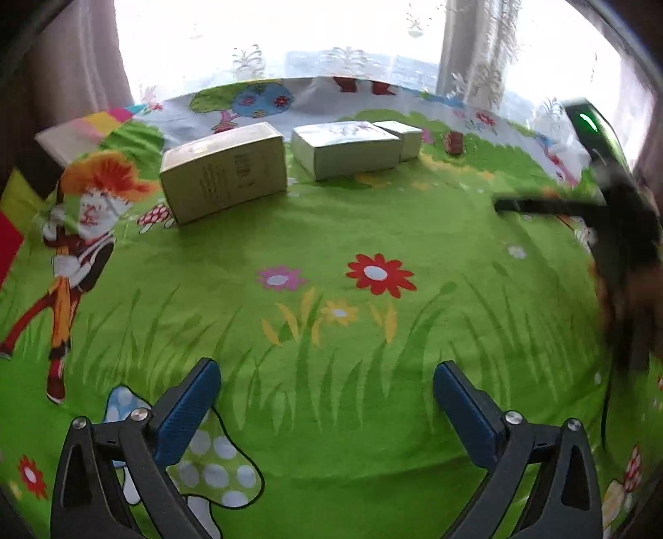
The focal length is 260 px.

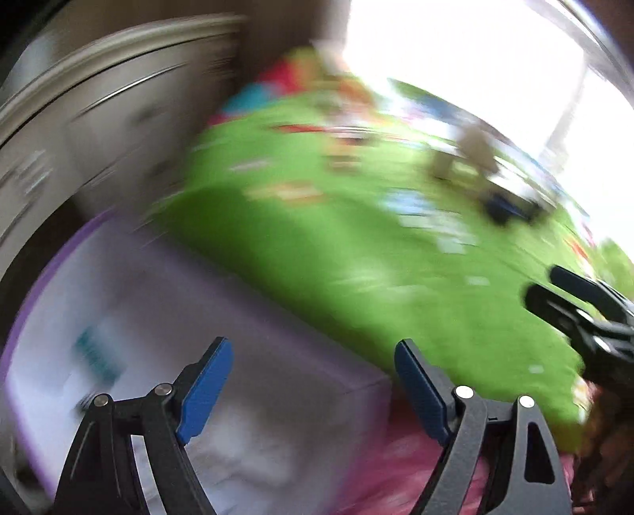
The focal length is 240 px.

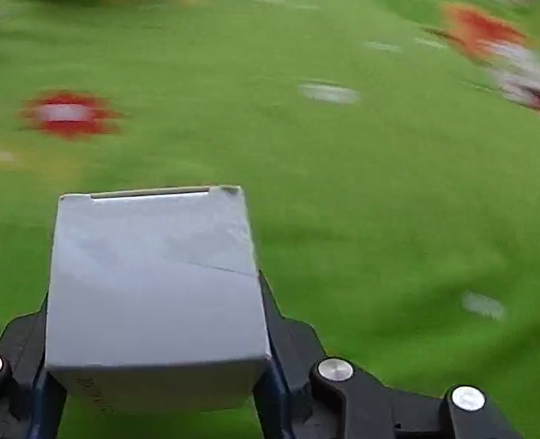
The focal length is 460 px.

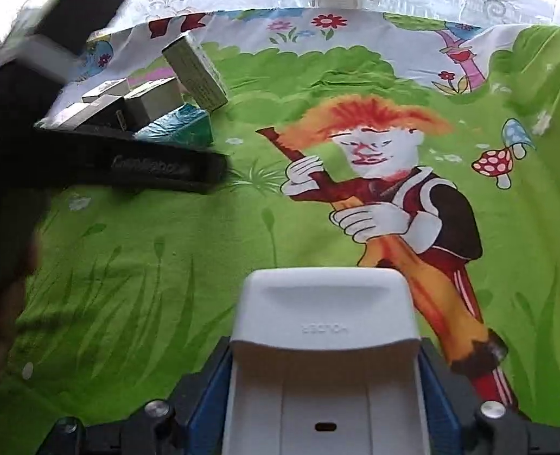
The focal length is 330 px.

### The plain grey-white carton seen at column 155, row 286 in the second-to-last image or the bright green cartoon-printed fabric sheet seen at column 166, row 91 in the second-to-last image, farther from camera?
the bright green cartoon-printed fabric sheet

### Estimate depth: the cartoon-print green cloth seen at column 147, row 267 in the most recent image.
163 millimetres

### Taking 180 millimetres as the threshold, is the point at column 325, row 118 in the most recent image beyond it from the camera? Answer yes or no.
yes

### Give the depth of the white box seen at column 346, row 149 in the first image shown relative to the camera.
202 millimetres

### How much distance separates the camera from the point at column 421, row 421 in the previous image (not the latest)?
80 millimetres

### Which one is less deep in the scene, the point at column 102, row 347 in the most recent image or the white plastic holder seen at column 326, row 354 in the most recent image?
the white plastic holder seen at column 326, row 354 in the most recent image

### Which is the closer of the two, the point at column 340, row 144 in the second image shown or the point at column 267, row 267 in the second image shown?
the point at column 267, row 267 in the second image shown

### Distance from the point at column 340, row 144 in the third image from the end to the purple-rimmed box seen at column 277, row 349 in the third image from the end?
264 millimetres

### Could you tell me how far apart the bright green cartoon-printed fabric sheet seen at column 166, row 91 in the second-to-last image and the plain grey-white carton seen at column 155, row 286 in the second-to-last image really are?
132 millimetres

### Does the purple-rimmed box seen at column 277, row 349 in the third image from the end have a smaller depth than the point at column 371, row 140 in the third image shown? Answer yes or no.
yes

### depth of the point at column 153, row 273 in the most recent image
159 millimetres

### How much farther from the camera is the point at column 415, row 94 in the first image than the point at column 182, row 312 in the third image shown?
248 millimetres

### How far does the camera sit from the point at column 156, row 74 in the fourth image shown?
392 millimetres

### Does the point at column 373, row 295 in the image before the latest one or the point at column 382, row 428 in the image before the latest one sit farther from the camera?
the point at column 373, row 295 in the image before the latest one

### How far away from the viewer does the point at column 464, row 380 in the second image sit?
140 millimetres

